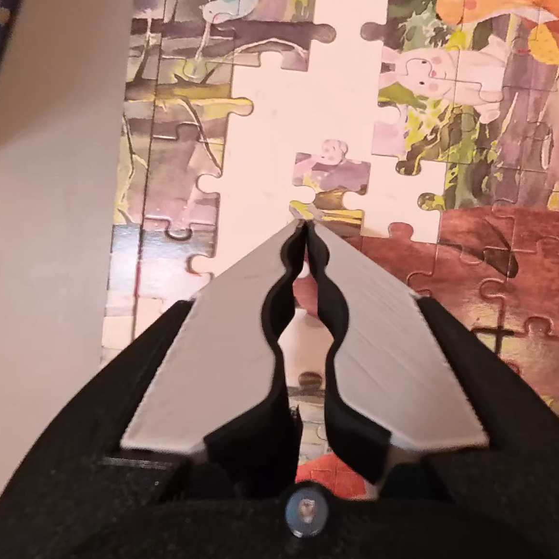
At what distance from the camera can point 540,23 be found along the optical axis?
0.147 metres

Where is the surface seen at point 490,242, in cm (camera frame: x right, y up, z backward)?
(9.0, 1.6, -15.5)

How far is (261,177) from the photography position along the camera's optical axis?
0.538 ft

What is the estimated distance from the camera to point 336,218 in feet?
0.530

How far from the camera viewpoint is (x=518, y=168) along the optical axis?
0.152 m

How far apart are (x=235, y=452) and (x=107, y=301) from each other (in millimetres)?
126

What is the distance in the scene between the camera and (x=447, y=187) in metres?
0.156

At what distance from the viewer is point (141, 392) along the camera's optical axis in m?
0.076

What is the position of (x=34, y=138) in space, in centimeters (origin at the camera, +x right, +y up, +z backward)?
(-10.4, 6.1, -17.3)

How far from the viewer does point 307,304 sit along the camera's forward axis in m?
0.165

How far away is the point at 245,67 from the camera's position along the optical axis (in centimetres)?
16.1

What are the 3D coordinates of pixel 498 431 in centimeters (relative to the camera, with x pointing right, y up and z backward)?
(3.8, -2.6, -6.4)

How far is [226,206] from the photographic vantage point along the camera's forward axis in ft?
0.546
